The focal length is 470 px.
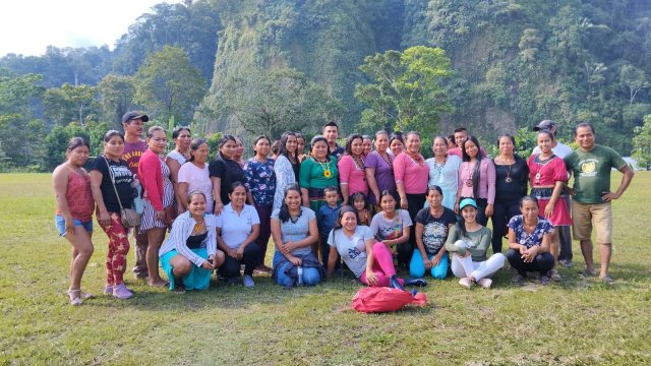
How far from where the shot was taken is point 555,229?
18.3 ft

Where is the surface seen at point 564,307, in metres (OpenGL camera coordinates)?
(2.22, -1.16, -4.37)

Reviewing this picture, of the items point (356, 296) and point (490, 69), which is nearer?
point (356, 296)

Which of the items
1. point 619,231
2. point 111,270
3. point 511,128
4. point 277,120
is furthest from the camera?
point 511,128

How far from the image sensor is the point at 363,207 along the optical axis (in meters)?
5.85

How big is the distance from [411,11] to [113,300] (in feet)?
199

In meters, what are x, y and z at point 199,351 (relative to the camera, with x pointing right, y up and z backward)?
(-0.97, -1.30, -3.63)

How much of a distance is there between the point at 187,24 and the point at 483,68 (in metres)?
46.9

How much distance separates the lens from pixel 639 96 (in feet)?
159

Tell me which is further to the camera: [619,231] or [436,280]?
[619,231]

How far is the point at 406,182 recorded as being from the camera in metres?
6.08

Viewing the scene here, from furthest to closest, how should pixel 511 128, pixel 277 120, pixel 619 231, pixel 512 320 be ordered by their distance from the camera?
pixel 511 128
pixel 277 120
pixel 619 231
pixel 512 320

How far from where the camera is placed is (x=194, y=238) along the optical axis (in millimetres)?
5141

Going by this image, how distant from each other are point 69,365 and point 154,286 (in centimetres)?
196

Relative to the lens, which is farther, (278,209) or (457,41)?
(457,41)

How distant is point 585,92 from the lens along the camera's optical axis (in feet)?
157

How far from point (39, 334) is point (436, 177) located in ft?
15.3

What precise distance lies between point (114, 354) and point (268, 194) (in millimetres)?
2731

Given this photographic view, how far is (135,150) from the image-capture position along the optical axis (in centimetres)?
542

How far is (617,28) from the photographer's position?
2185 inches

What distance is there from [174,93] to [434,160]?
170ft

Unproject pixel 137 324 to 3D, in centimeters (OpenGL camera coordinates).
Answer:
(-167, -126, -418)

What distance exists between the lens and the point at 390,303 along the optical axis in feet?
14.1
